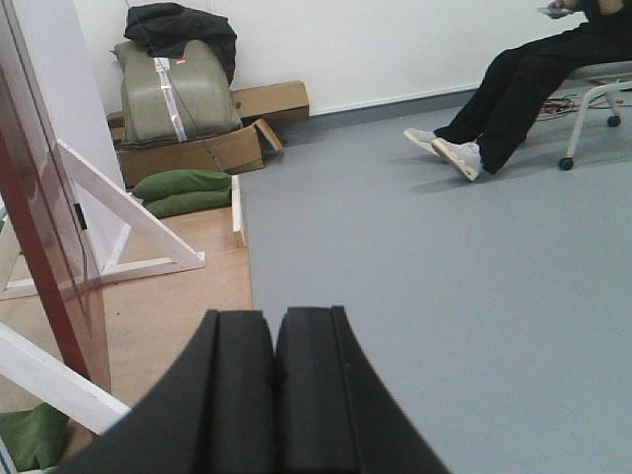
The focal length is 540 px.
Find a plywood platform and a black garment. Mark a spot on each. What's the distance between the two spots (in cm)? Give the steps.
Plywood platform: pixel (182, 299), depth ≈ 186.9 cm
Black garment: pixel (177, 21), depth ≈ 292.1 cm
Offset across the image ≈ 135.2 cm
Depth offset = 292.1 - 186.9 = 105.2 cm
Distance = √(offset across the image² + depth offset²) = √(135.2² + 105.2²) = 171.3 cm
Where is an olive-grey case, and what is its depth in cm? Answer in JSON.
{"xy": [174, 92], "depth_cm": 282.2}
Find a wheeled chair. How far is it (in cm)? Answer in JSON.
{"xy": [595, 92], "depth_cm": 239.0}
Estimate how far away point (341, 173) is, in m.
2.776
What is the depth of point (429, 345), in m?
1.489
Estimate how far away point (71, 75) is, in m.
2.082
